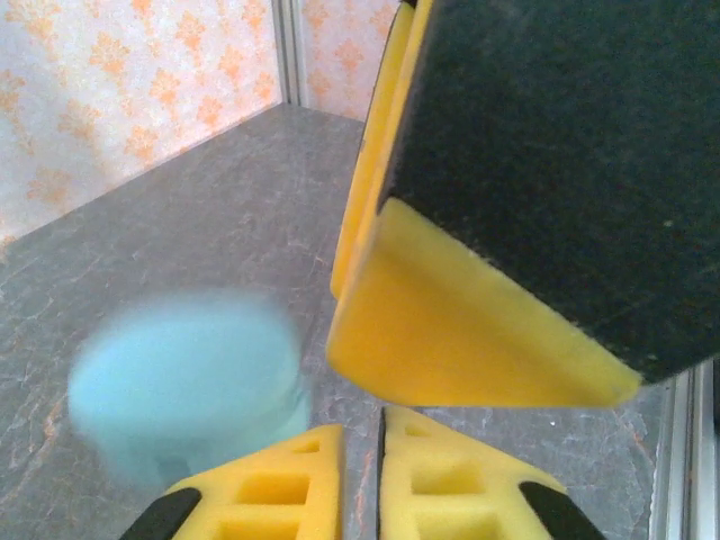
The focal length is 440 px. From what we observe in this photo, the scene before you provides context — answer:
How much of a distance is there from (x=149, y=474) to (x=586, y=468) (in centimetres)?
32.9

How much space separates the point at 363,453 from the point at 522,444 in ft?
0.410

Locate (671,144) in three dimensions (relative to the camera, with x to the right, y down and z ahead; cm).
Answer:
(2.7, -1.1, 3.8)

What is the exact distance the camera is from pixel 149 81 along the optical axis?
642 millimetres

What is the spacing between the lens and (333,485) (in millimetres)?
67

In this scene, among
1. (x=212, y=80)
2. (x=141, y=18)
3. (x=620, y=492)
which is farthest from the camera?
(x=212, y=80)

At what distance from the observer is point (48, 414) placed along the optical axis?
0.364 meters

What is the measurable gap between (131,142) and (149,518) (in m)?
0.701

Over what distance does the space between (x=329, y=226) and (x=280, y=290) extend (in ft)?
0.412

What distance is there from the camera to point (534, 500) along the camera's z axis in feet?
0.199

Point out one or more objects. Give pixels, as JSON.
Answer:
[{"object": "case", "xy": [185, 383]}]

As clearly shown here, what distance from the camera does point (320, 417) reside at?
364 mm

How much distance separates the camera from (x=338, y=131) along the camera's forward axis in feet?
2.550

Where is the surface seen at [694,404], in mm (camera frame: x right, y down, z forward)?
(288, 113, 372)

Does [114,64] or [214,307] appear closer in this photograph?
[214,307]

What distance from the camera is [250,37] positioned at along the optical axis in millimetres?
777

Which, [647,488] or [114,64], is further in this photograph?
[114,64]

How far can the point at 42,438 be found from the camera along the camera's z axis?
34.9 centimetres
